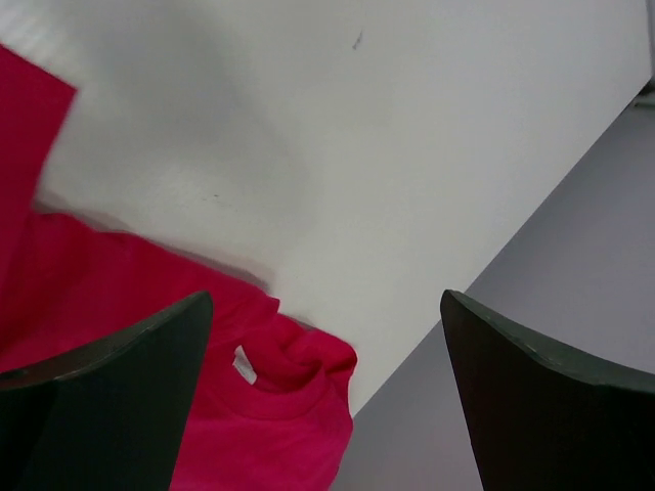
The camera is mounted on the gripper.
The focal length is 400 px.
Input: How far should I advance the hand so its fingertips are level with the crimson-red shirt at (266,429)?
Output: 0.009 meters.
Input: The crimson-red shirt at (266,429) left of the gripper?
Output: Yes.
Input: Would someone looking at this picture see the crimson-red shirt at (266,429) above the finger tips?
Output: No.
